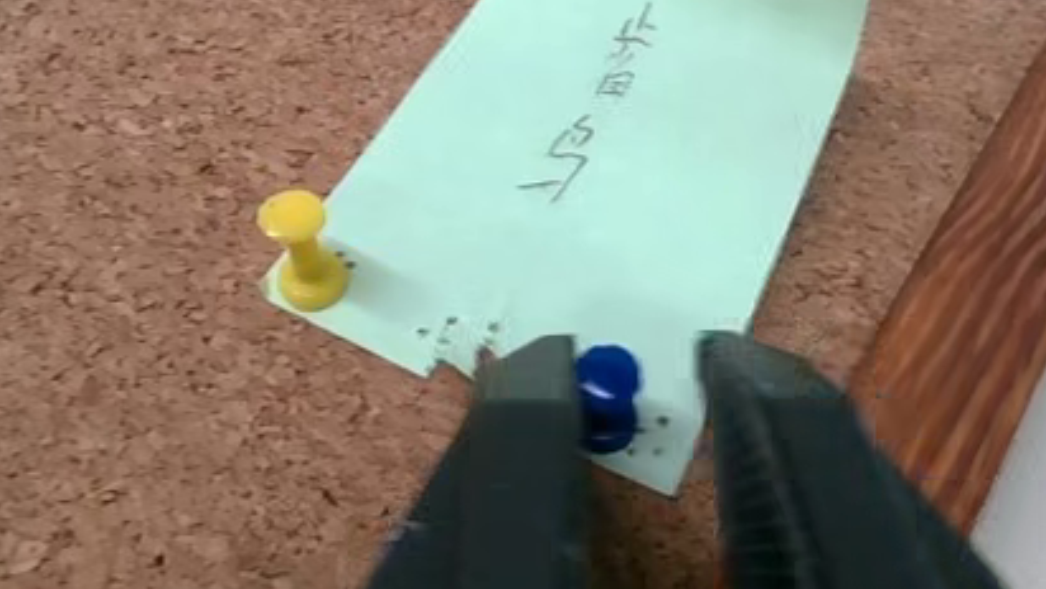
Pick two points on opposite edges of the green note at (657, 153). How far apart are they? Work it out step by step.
Real size ≈ 5.0 cm
Opposite edges: (435, 57), (793, 213)
Size in pixels = sqrt((793 - 435)^2 + (213 - 57)^2) = 391 px
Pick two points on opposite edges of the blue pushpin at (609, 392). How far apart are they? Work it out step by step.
Real size ≈ 1.2 cm
Opposite edges: (609, 344), (609, 453)
Size in pixels = 453 - 344 = 109 px
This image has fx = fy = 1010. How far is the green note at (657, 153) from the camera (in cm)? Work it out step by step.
Distance from the camera = focal length * real size / size in pixels = 1010 * 5.0 / 391 = 12.9 cm
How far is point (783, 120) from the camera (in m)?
0.129
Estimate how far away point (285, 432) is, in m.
0.100
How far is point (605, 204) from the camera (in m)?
0.120
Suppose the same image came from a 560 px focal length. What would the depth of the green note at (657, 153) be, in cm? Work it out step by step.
Distance from the camera = focal length * real size / size in pixels = 560 * 5.0 / 391 = 7.2 cm
